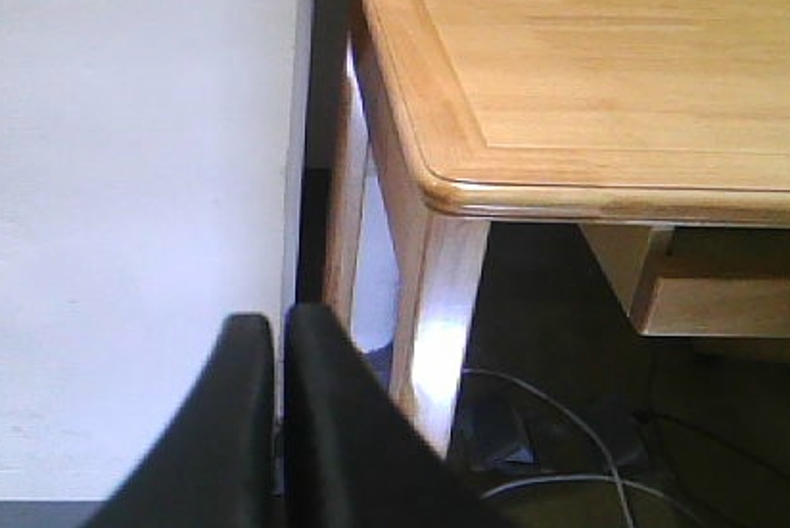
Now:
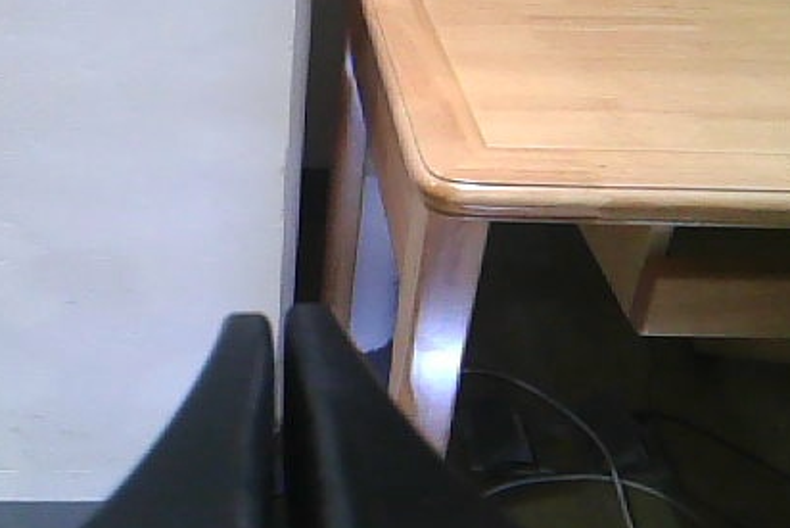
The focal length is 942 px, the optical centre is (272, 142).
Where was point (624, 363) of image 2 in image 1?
[624, 363]
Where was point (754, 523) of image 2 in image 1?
[755, 523]
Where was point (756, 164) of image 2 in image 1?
[757, 164]
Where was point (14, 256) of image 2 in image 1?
[15, 256]
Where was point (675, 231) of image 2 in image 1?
[676, 230]
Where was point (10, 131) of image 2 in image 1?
[12, 131]
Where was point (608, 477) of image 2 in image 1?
[609, 477]
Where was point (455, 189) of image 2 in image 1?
[456, 188]
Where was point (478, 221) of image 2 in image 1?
[479, 221]
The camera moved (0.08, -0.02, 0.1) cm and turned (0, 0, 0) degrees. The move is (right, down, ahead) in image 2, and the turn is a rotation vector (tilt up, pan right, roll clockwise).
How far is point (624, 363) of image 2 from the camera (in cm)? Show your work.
Match in image 1: (624, 363)
Lens distortion: small
Without the rotation = (624, 363) rotated by (0, 0, 0) degrees = (624, 363)
Disparity in x = 624 - 624 = 0 px, too small to triangulate
Estimated depth ≈ 149.6 cm
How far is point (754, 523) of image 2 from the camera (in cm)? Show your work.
Match in image 1: (755, 523)
Lens distortion: small
Without the rotation = (755, 523) rotated by (0, 0, 0) degrees = (755, 523)
Disparity in x = 755 - 754 = 1 px, too small to triangulate
Estimated depth ≈ 125.0 cm
